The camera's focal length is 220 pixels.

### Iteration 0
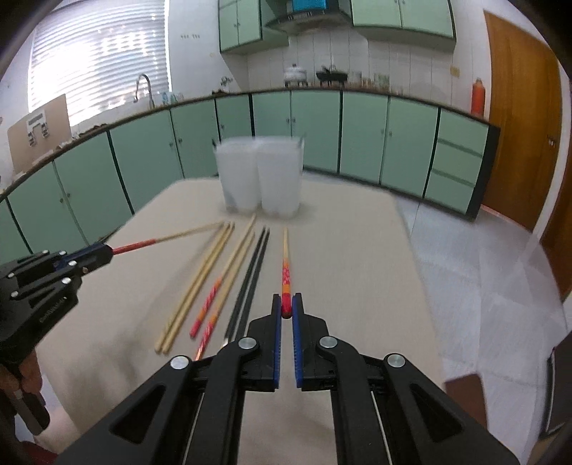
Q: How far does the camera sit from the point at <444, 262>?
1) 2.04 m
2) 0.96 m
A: 2) 0.96 m

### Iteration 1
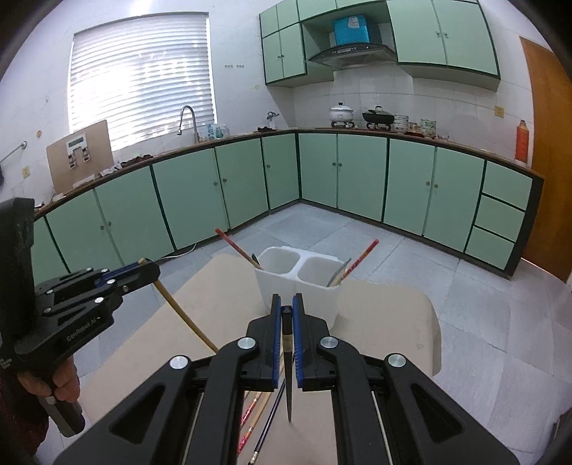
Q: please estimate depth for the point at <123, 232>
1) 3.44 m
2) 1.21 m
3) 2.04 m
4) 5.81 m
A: 2) 1.21 m

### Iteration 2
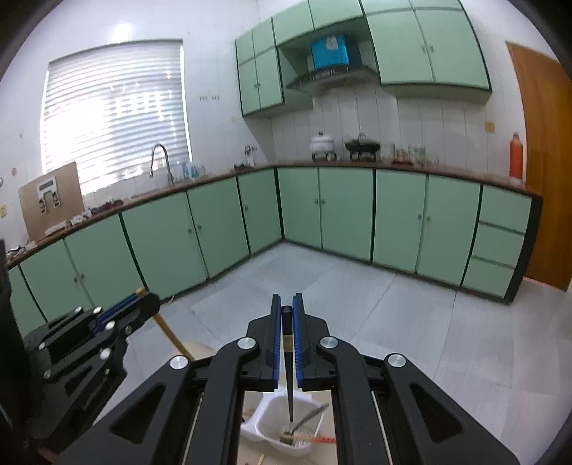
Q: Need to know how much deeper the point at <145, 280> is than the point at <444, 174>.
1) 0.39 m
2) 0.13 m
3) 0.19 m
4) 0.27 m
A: 4) 0.27 m
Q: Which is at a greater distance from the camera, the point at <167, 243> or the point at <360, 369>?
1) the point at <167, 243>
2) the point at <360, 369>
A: 1) the point at <167, 243>
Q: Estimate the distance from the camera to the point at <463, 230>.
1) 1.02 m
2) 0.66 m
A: 1) 1.02 m
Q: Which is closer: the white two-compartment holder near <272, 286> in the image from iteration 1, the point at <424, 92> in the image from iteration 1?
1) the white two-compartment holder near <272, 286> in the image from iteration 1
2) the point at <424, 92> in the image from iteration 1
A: 1) the white two-compartment holder near <272, 286> in the image from iteration 1
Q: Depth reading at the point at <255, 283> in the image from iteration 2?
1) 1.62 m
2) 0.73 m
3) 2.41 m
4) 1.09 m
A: 1) 1.62 m
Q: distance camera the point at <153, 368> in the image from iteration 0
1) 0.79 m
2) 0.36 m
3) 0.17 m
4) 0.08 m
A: 3) 0.17 m
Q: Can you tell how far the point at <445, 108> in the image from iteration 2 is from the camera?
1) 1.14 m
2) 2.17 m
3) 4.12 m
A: 1) 1.14 m
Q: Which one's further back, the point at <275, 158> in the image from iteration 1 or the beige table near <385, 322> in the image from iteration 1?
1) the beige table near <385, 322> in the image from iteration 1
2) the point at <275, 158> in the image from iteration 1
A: 2) the point at <275, 158> in the image from iteration 1
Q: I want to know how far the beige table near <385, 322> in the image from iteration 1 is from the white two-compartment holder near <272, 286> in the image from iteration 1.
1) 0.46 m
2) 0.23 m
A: 2) 0.23 m
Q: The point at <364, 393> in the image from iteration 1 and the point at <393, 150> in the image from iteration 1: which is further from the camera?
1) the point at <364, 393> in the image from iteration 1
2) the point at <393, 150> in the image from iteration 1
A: 2) the point at <393, 150> in the image from iteration 1
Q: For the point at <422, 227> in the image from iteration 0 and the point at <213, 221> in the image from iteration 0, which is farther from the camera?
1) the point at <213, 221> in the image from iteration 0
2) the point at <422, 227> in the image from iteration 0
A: 2) the point at <422, 227> in the image from iteration 0
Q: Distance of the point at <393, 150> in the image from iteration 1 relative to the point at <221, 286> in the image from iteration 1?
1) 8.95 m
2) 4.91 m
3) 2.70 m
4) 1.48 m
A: 4) 1.48 m
